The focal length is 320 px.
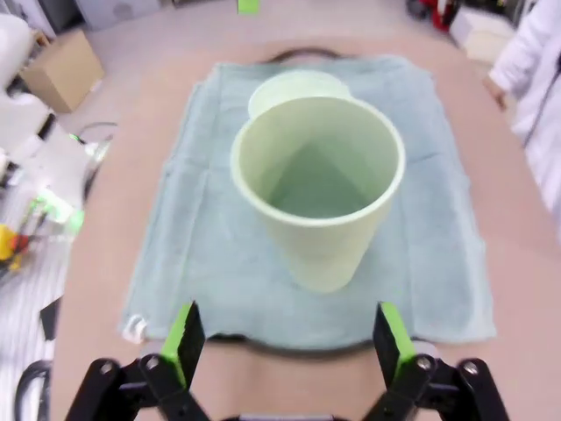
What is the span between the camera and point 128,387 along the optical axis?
8.3 cm

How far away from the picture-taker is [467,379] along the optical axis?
77mm

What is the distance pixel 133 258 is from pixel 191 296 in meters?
0.090

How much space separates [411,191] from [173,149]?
29.9 centimetres

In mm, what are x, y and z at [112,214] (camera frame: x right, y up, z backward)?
(-216, 4, -360)

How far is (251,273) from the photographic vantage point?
298 mm

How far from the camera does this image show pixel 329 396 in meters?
0.240

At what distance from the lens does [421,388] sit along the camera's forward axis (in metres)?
0.078

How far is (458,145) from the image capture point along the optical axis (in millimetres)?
350

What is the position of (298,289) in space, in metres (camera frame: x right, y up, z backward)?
(0.012, -0.065, -0.284)

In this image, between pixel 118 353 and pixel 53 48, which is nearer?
pixel 118 353

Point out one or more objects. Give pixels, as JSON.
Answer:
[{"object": "green cup", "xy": [316, 189]}]

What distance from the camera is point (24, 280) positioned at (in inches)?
19.45

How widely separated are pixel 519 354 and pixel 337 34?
7.600 feet

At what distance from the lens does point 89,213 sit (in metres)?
0.366

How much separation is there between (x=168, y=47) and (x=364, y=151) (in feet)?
8.833

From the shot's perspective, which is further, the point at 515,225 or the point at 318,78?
the point at 318,78

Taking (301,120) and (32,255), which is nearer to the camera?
(301,120)
